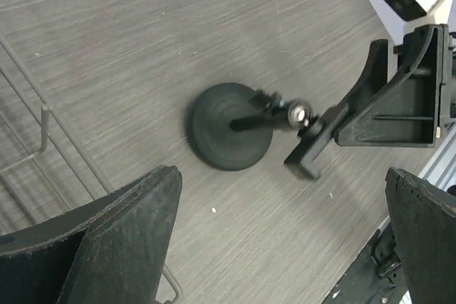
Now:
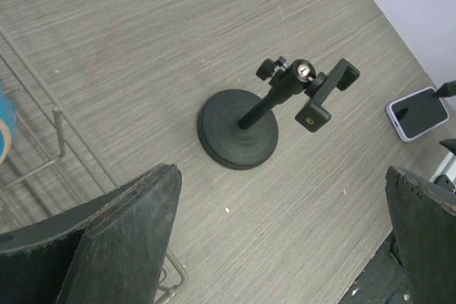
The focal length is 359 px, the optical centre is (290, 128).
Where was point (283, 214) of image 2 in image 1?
[270, 215]
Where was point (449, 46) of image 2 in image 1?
hidden
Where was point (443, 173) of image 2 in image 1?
[425, 178]
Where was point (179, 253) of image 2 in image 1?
hidden
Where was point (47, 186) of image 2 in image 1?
[23, 180]
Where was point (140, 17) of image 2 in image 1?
[131, 1]
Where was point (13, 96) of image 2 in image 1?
out of view
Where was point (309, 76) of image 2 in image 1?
moved
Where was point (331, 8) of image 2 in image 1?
[327, 5]
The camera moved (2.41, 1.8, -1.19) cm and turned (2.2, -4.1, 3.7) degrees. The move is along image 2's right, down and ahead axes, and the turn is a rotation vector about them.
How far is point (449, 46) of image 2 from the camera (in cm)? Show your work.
Same point in image 1: hidden, so can't triangulate
Depth ≈ 73.2 cm
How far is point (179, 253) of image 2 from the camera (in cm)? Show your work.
Same point in image 1: hidden, so can't triangulate
Depth ≈ 39.9 cm
